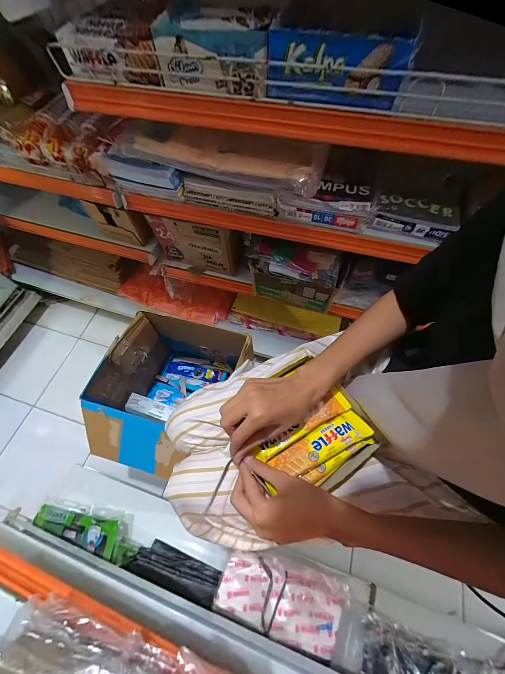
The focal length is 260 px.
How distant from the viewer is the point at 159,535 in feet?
2.244

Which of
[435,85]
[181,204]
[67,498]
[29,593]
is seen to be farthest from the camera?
[67,498]

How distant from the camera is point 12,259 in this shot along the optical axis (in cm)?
112.1

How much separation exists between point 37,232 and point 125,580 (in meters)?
1.034

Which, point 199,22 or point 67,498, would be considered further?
point 67,498

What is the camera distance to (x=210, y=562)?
2.141 feet

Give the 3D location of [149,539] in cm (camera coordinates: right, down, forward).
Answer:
(-27.4, 53.8, 67.9)

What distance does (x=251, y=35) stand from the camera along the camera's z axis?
0.325m

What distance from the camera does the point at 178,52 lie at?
355mm

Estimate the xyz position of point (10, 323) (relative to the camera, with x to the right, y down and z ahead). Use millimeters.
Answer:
(-977, -55, 1033)

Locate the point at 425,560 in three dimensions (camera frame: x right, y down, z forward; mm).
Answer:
(184, 238, 272)

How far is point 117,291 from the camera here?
3.369 feet

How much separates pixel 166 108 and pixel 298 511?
1.993 ft

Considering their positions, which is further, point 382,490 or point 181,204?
point 181,204

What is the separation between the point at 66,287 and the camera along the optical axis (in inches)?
42.54

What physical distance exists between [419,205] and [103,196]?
27.93 inches

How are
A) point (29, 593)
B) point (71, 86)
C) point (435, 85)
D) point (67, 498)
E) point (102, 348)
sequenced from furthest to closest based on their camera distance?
point (102, 348) > point (67, 498) > point (71, 86) > point (29, 593) > point (435, 85)

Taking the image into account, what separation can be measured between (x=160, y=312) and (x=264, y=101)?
0.779m

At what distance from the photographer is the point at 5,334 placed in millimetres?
1031

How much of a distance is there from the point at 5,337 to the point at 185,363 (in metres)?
0.756

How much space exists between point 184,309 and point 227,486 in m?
0.748

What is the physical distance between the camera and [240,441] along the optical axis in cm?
30.5

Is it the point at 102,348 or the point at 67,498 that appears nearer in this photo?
the point at 67,498
